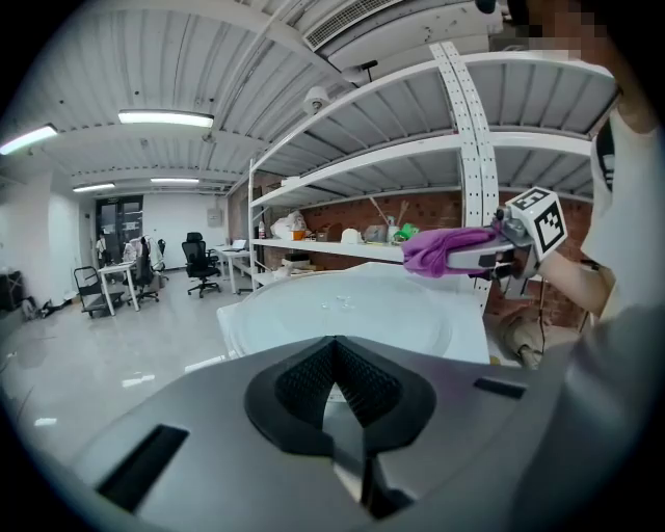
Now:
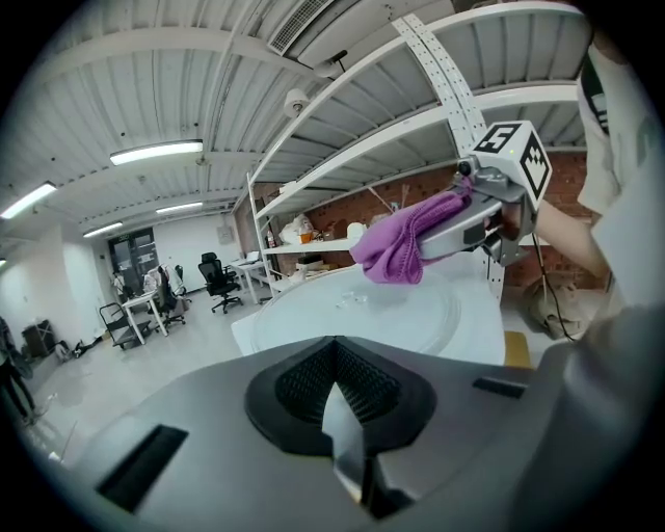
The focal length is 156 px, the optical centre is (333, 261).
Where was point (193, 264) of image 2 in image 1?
[177, 241]
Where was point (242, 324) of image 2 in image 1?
[226, 312]
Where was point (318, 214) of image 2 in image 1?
[314, 214]
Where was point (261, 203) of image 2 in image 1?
[258, 192]
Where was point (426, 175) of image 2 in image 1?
[426, 196]
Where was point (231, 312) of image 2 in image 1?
[207, 297]
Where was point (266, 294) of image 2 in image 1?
[246, 285]
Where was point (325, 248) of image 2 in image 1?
[316, 249]
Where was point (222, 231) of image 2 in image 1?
[213, 213]
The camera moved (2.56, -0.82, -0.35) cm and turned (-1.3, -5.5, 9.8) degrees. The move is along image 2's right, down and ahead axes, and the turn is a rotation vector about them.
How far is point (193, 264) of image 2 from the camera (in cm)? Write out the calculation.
In image 1: (177, 241)
Lens distortion: too large to triangulate
Estimated depth ≈ 421.9 cm
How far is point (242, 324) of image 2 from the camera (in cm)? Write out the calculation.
In image 1: (226, 312)
Lens distortion: too large to triangulate
Estimated depth ≈ 20.8 cm
